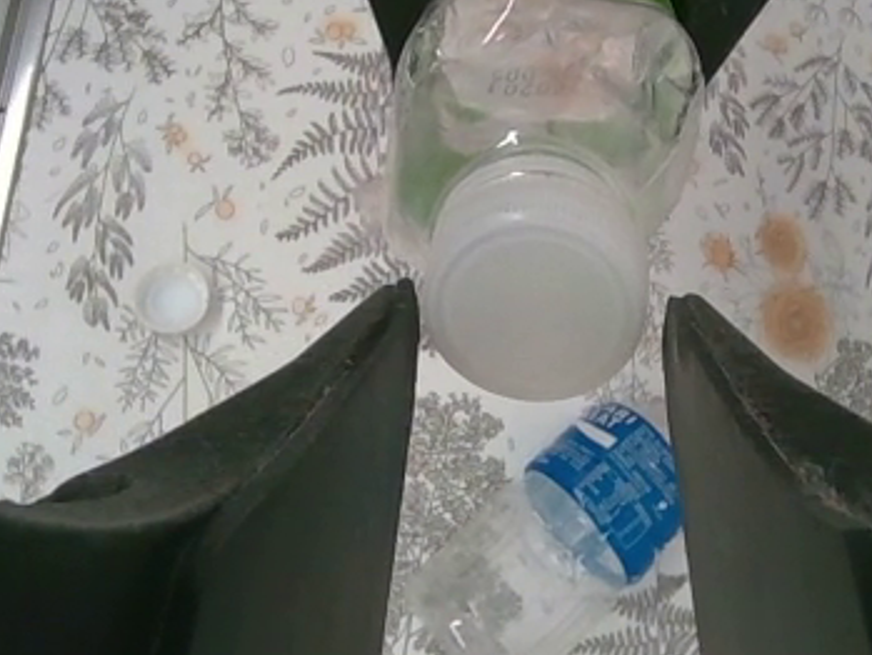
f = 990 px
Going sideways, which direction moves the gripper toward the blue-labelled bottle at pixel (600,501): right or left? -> right
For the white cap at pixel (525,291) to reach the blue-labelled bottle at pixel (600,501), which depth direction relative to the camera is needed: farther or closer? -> farther
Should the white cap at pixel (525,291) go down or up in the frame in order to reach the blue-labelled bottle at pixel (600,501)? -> down
